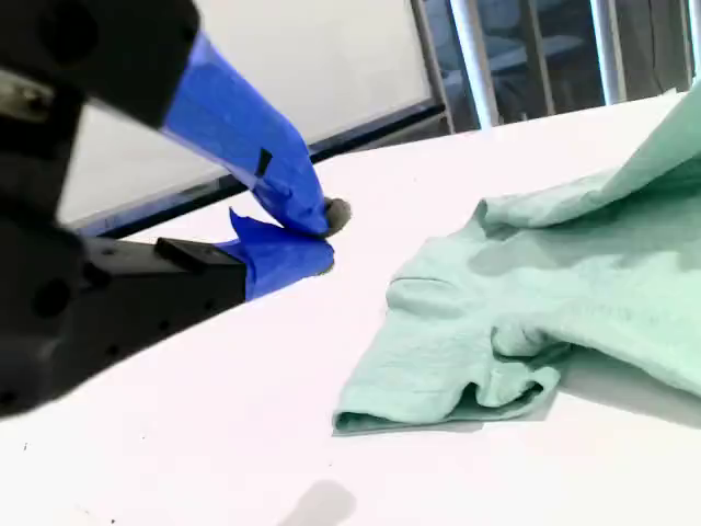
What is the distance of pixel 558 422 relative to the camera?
5.77 inches

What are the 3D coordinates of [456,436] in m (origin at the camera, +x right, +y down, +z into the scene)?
(0.026, 0.065, 0.154)

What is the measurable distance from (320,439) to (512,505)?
75 mm

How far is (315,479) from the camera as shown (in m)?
0.157

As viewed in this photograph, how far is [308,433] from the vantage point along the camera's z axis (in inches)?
7.12

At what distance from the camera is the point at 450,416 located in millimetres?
160

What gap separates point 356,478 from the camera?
0.152 metres

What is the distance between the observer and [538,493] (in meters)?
0.126

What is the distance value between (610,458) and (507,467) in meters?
0.027

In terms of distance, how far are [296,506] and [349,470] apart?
19mm

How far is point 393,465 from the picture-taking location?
0.498 feet

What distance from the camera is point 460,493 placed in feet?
0.439

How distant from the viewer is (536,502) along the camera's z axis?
0.124 meters

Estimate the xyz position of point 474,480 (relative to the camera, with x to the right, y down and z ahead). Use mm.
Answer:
(28, 71, 136)

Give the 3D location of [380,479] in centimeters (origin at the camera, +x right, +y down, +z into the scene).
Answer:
(0.2, 7.7, 14.8)
